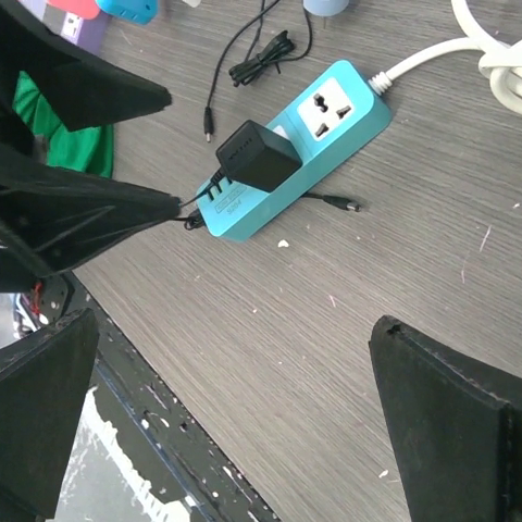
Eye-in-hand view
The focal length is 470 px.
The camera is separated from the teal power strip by 322 millimetres.
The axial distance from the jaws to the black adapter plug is 166 millimetres.
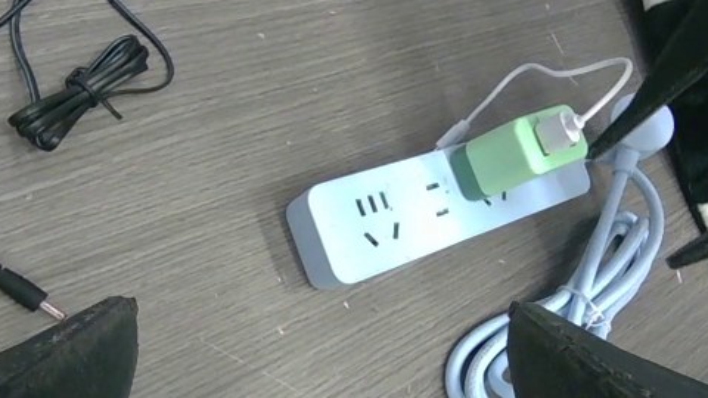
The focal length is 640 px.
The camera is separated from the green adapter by 262 millimetres.
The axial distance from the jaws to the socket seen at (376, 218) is 100 millimetres.
